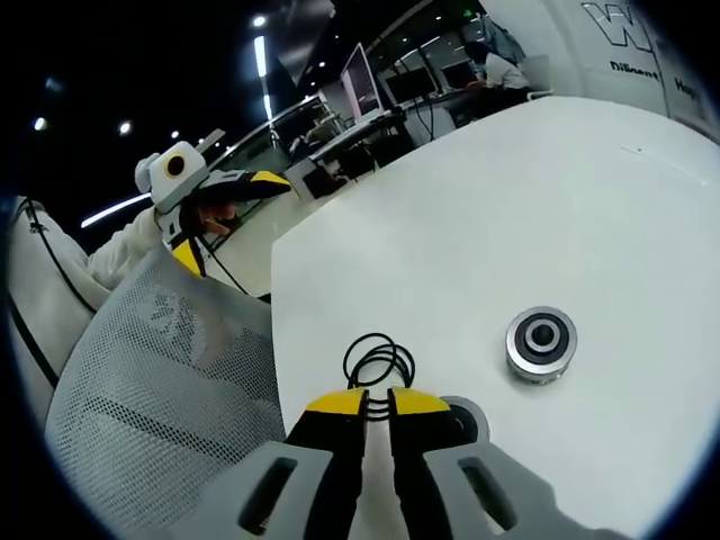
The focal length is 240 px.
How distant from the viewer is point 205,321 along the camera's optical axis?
218 mm

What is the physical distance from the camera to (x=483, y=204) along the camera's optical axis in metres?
0.234

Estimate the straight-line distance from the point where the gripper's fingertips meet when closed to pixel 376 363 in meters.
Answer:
0.035

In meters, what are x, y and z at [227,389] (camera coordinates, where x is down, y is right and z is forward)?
(0.109, -0.137, 0.180)

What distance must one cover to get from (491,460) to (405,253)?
0.679 feet

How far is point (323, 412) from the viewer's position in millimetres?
78

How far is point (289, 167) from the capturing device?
11.522 feet

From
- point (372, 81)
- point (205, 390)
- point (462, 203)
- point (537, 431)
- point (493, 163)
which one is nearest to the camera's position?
point (537, 431)

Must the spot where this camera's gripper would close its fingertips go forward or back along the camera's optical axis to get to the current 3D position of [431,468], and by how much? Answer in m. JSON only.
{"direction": "back", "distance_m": 0.079}

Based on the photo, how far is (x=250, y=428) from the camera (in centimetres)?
16.3

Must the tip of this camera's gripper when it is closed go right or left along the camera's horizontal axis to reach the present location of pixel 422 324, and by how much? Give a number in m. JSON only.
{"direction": "right", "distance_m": 0.034}

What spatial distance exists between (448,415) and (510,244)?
156mm

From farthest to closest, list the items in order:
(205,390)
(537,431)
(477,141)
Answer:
(477,141) → (205,390) → (537,431)

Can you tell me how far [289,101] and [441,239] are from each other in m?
5.206

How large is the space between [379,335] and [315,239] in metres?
0.259

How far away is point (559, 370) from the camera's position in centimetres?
8.2

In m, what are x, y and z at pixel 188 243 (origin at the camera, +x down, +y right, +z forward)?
(-0.031, -0.171, 0.175)

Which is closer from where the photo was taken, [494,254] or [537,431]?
[537,431]

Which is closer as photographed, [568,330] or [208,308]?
[568,330]

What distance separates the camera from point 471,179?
11.32 inches

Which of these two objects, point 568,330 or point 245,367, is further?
point 245,367

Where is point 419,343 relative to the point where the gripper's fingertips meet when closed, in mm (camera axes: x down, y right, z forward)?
(-16, 29, 30)

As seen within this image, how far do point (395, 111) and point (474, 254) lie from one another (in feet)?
2.055

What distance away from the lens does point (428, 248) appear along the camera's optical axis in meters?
0.227

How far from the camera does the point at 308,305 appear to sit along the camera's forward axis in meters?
0.255

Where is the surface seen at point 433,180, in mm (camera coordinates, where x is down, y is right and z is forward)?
(-148, 99, 339)

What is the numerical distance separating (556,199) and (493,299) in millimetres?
145
